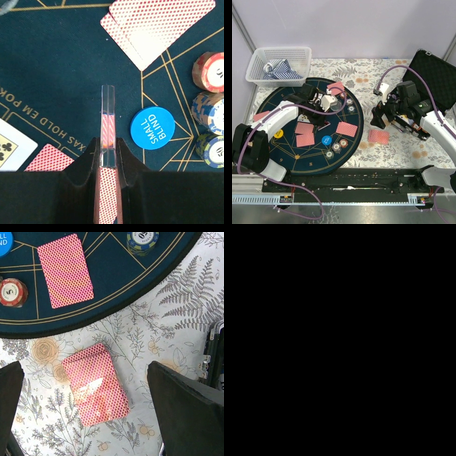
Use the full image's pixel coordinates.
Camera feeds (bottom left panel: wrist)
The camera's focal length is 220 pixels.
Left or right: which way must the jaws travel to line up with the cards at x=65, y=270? left
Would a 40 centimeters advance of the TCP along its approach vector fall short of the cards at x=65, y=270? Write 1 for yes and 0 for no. 0
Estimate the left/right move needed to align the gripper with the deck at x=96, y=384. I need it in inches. 0.6 right
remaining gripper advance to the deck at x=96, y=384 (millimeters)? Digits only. 59
